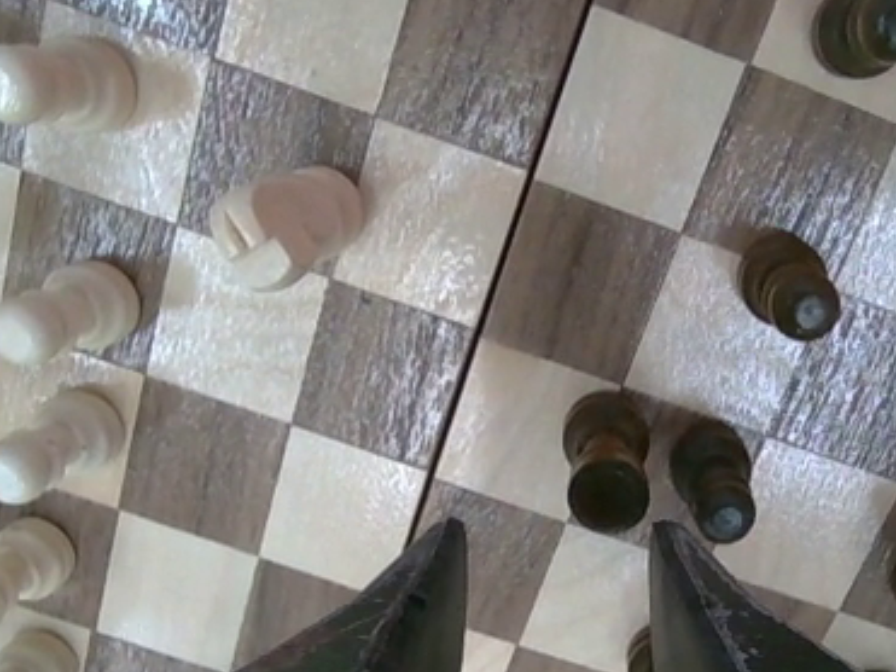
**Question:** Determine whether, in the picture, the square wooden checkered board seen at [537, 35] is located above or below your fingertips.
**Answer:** In the picture, the square wooden checkered board seen at [537, 35] is above the fingertips.

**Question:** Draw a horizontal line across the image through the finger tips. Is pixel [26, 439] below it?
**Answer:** No.

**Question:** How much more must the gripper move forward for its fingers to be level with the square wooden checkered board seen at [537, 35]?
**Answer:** Close to 7 cm.

